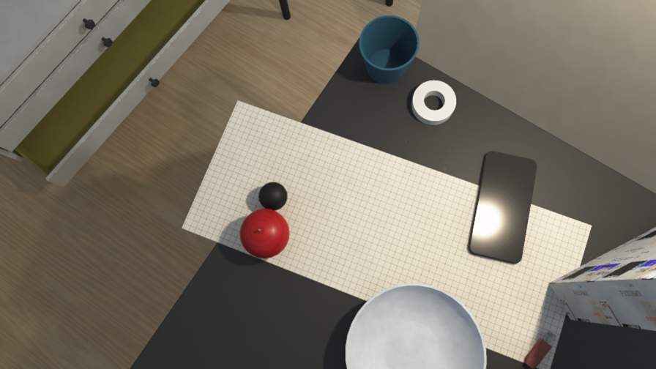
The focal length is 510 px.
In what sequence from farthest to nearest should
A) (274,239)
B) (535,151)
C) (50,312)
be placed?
(50,312) → (535,151) → (274,239)

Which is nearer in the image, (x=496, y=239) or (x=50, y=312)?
(x=496, y=239)

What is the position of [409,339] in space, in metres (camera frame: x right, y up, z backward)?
(0.116, -0.219, -0.721)

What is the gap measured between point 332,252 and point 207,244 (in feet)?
3.479

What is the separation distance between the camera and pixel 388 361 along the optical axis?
0.717 m

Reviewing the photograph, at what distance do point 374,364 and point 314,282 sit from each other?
142mm

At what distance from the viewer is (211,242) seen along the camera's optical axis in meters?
1.728

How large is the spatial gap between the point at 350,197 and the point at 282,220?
0.377ft

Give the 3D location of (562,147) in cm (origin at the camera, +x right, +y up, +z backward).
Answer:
(35.5, 5.6, -77.0)

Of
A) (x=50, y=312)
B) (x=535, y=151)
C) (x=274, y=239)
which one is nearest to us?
(x=274, y=239)

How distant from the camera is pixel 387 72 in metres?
0.736

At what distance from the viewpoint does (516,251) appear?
0.734 metres

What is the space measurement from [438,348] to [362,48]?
0.440 metres

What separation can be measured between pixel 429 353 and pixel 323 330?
0.501ft

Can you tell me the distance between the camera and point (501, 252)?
2.411 feet

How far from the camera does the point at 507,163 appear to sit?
76.1 centimetres

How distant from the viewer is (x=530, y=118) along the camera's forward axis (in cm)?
133.2

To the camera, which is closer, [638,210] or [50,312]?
[638,210]

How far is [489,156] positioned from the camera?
0.765 m

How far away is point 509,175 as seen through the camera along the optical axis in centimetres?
75.7

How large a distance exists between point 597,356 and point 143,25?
1560mm

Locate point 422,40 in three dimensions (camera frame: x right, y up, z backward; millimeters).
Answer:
(242, 370, -1309)
